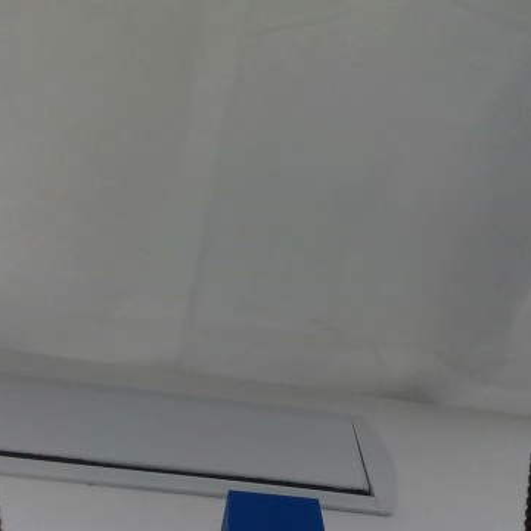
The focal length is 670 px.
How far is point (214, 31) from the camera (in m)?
0.475
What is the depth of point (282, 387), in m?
0.589
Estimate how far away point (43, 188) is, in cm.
51.4
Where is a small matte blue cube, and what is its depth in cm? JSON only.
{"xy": [258, 508], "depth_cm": 33.8}
